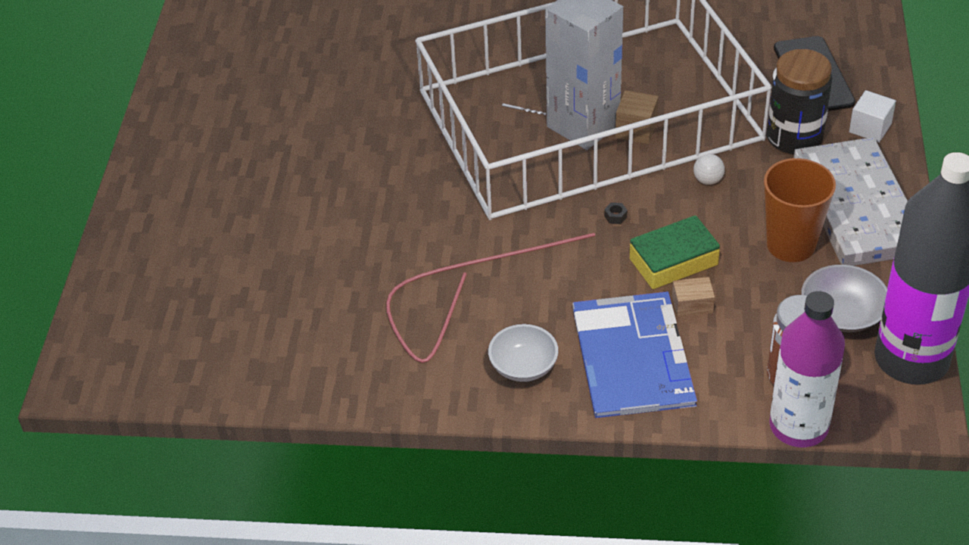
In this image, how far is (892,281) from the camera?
179.7 cm

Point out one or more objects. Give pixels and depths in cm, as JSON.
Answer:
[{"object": "sponge", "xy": [674, 251], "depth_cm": 198.2}, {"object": "ball", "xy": [708, 169], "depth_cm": 208.2}]

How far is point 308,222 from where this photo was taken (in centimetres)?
209.2

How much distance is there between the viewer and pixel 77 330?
1.979m

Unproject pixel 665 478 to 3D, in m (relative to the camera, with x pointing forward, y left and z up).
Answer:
(2.587, -0.290, -0.330)

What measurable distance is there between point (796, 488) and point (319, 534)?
117.6 centimetres

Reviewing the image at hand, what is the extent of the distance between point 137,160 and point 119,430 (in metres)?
0.450

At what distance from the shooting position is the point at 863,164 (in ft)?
6.863

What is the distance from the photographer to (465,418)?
1.862 meters

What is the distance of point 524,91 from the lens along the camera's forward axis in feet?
7.391

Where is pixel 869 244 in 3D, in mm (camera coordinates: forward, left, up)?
(1993, -477, 34)

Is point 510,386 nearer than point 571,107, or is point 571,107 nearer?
point 510,386

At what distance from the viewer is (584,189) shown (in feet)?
6.907

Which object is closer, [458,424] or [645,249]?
[458,424]

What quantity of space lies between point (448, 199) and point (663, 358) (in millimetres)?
388

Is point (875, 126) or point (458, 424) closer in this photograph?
point (458, 424)

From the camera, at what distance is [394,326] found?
1.957m

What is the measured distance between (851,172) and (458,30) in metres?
0.562
